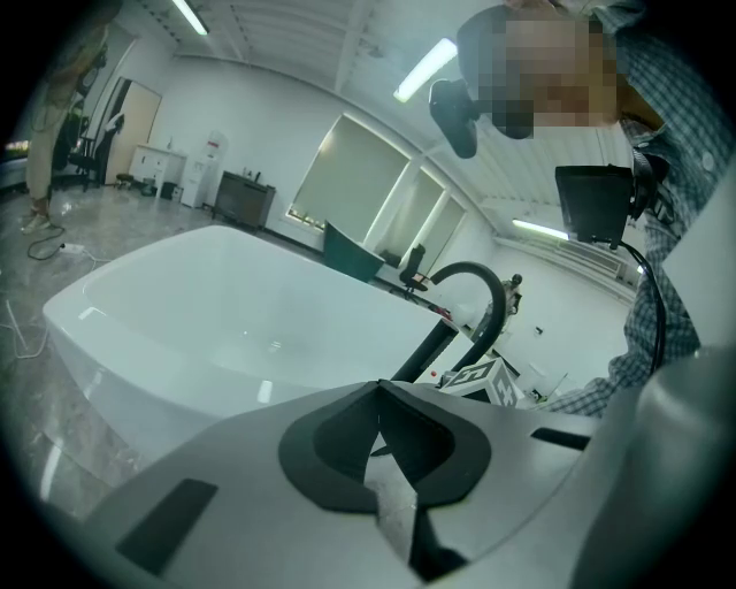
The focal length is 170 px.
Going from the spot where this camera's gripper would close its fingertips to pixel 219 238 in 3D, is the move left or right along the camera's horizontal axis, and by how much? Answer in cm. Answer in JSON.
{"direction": "left", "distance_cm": 65.0}

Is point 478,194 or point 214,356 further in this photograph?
point 478,194

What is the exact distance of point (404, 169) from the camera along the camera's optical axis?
10.945ft

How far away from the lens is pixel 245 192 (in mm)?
2239

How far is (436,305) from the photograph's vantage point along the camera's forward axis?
501.9cm

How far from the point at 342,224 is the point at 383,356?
3177 millimetres

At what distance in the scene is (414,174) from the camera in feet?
11.081

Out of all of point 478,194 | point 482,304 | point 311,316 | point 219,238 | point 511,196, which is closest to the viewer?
point 219,238

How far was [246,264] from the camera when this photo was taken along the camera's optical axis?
2.304 feet

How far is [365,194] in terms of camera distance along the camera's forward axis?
3.399 meters

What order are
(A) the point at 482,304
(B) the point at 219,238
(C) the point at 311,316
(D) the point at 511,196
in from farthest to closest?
(A) the point at 482,304 → (D) the point at 511,196 → (C) the point at 311,316 → (B) the point at 219,238

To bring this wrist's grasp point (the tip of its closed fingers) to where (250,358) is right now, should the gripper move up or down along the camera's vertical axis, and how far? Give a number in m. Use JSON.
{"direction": "down", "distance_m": 0.250}

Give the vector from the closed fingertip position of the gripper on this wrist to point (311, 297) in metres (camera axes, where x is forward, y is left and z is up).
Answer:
(0.763, 0.325, 0.034)

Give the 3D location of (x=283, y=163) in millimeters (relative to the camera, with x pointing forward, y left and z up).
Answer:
(2648, 1690, 2479)

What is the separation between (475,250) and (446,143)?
3.108 metres

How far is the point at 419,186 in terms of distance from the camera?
354.9 centimetres

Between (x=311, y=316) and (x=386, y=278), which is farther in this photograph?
(x=386, y=278)

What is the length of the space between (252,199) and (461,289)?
5.623m

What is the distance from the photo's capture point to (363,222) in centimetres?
366.2

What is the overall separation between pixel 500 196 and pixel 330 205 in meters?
3.790

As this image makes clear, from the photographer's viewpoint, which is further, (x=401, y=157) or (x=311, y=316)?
(x=401, y=157)

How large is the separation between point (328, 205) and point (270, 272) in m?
3.103

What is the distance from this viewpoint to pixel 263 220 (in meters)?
2.816

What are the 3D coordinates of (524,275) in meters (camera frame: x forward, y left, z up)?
(3.694, -4.016, 0.478)

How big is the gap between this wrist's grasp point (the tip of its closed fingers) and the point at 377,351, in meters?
1.048

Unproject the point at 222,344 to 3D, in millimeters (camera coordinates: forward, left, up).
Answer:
(635, 686, -234)

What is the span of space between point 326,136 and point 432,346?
4.095 meters
